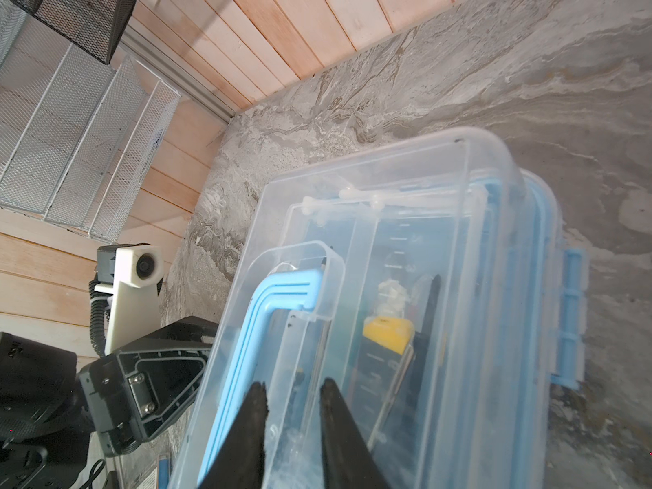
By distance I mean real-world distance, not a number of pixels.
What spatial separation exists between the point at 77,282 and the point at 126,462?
1.185ft

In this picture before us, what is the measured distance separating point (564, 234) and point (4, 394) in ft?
1.313

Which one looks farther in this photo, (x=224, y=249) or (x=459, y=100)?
(x=224, y=249)

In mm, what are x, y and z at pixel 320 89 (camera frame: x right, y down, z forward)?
(-12, -228, 427)

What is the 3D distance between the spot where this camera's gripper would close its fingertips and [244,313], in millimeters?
76

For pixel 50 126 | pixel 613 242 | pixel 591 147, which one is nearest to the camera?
pixel 613 242

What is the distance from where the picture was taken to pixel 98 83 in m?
0.485

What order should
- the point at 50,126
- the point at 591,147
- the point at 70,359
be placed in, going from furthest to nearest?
the point at 50,126 → the point at 70,359 → the point at 591,147

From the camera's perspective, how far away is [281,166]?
430 mm

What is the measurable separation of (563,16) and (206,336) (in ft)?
1.208

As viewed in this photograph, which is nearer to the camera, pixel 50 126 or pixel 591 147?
pixel 591 147

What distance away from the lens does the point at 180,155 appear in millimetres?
656

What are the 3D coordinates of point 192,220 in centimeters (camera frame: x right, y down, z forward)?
(-31.6, -5.2, 60.8)

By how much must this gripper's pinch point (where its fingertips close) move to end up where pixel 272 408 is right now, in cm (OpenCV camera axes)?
(-1.5, 3.2, 4.8)

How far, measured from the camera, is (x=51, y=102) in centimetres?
40.9

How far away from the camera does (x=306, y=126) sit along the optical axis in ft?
1.375

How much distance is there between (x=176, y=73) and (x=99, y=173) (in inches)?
10.94

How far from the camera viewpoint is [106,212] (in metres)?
0.483

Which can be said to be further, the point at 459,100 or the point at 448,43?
the point at 448,43

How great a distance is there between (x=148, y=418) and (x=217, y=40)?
0.589 m

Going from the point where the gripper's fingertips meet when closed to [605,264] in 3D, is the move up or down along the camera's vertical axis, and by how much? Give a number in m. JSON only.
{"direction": "up", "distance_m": 0.039}

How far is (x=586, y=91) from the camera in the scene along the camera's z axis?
0.204m

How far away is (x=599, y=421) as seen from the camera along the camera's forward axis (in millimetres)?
153

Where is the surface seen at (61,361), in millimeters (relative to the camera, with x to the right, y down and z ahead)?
(-230, 96, 211)

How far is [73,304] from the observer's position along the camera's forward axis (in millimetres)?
542

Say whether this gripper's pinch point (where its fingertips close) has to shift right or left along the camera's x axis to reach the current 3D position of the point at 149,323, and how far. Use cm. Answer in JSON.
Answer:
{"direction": "left", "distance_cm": 14.5}

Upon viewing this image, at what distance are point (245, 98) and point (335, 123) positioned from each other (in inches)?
14.75
